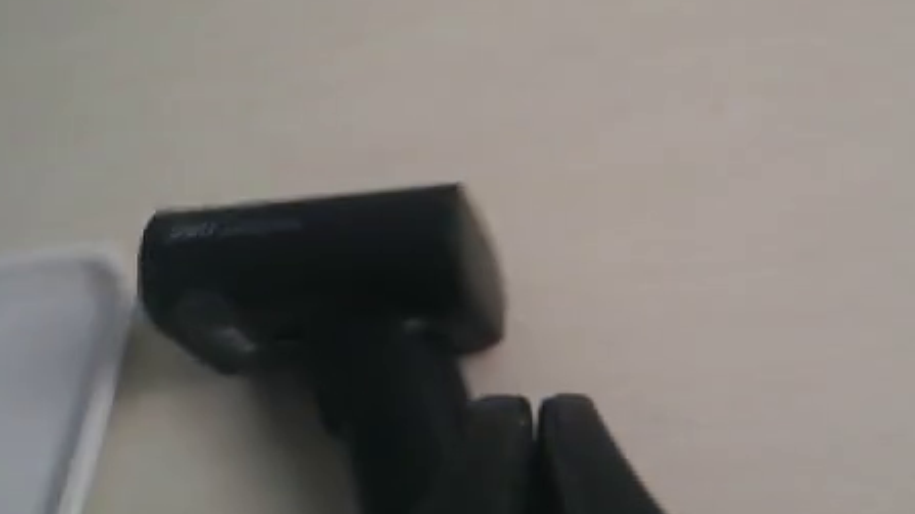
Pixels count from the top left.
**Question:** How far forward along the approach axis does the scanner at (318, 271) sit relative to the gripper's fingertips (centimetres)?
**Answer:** 15.7 centimetres

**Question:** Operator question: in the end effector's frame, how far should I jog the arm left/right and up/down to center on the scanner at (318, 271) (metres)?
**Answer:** left 0.059 metres, down 0.047 metres

